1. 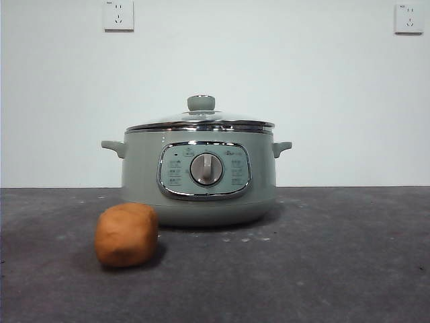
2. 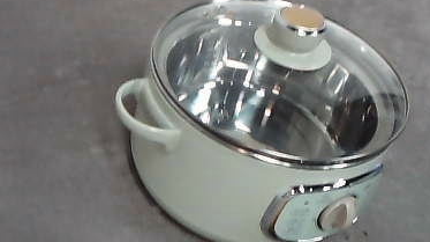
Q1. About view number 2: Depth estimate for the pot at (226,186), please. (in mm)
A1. 425

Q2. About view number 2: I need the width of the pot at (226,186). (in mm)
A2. 222

